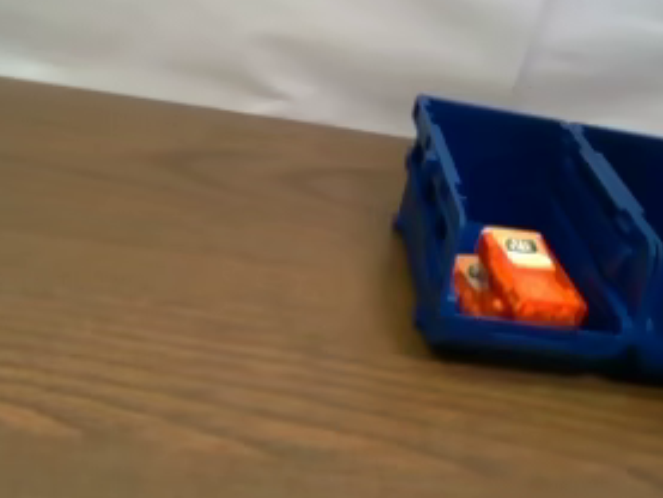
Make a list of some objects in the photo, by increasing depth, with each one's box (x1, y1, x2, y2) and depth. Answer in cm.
orange packet: [476, 227, 589, 328]; 39.1 cm
orange packet: [452, 254, 505, 318]; 39.9 cm

